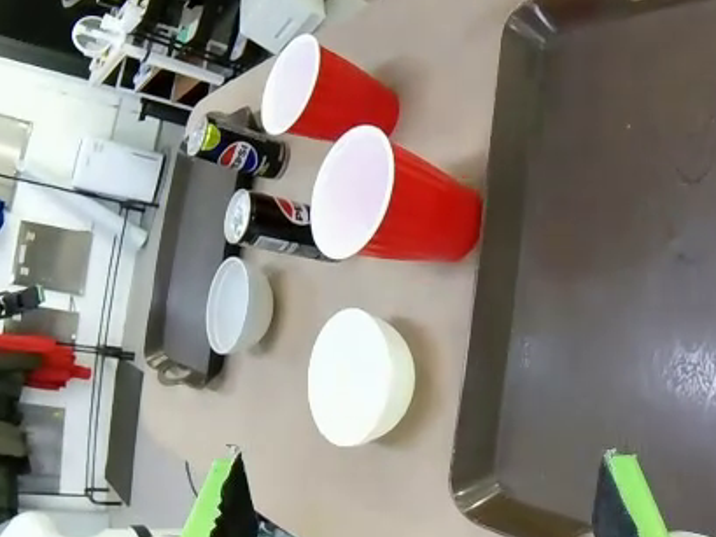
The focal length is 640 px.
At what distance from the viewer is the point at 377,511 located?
1.730 ft

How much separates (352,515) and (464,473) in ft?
0.569

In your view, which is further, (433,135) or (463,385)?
(433,135)

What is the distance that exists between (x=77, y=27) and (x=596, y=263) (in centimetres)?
401.4

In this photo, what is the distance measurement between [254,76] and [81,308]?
414.1 cm

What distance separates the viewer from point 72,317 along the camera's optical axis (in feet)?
14.756

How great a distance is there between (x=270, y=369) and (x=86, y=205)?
428.1 centimetres

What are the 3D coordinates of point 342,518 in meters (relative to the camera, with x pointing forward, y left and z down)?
(0.567, 0.018, 0.235)

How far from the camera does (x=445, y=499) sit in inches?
18.31

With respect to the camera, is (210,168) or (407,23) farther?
(210,168)

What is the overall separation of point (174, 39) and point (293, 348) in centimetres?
306.1

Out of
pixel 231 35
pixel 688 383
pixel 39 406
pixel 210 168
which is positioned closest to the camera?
pixel 688 383

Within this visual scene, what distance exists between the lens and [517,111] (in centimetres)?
45.8

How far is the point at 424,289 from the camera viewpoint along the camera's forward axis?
1.730 feet

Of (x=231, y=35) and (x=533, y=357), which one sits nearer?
(x=533, y=357)

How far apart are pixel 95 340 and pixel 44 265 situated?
70.0 cm

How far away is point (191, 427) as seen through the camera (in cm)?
89.2

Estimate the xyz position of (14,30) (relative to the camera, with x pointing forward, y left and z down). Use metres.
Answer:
(4.149, 2.649, -1.816)

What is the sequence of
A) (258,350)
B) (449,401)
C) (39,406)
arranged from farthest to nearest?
(39,406), (258,350), (449,401)

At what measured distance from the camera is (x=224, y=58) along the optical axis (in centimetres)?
331.1

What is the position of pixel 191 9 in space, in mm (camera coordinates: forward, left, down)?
(3266, 943, -1436)

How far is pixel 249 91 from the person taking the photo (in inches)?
35.91

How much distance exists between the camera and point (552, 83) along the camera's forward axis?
17.56 inches
